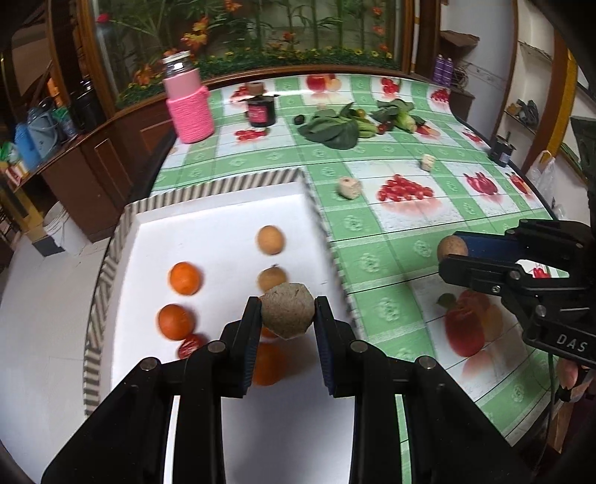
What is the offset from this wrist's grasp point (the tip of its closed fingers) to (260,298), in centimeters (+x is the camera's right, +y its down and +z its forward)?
(-1.4, -0.6, -1.0)

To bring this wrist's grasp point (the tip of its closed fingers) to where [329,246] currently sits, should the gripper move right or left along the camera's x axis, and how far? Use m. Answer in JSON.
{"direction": "right", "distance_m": 0.035}

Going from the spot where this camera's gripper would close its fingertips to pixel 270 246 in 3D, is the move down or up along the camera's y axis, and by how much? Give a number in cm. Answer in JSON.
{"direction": "up", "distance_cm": 3.3}

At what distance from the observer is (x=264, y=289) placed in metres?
0.185

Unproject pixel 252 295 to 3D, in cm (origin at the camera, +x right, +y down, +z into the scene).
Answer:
(-3.0, 4.5, 19.7)

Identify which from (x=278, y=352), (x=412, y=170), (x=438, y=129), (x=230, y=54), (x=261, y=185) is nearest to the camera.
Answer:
(x=278, y=352)

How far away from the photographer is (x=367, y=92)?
1.604 ft

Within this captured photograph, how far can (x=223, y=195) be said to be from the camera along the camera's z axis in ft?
0.844

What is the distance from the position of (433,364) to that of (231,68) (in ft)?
4.447

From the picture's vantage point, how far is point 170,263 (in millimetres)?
223

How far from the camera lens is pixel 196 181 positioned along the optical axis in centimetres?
31.4

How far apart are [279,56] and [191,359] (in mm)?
1367

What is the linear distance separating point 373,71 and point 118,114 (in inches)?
57.48

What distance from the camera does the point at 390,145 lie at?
1.165 feet

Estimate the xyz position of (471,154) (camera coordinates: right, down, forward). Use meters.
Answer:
(0.409, -0.199, 0.358)

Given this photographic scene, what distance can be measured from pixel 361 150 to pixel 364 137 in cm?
5.3

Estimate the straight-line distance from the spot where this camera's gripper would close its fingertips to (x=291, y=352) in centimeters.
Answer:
6.0

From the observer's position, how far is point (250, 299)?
117 mm

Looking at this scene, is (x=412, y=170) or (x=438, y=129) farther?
(x=438, y=129)

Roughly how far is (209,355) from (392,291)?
173mm

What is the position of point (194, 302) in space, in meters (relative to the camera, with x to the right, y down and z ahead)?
(-0.085, 0.053, 0.195)

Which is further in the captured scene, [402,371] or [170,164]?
[170,164]

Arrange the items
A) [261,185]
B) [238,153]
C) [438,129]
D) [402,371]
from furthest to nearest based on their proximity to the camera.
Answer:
1. [438,129]
2. [238,153]
3. [261,185]
4. [402,371]

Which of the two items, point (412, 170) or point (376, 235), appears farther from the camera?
point (412, 170)

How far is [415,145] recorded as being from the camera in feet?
1.183

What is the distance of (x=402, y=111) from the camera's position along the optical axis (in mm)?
383

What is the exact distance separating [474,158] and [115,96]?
1.592m
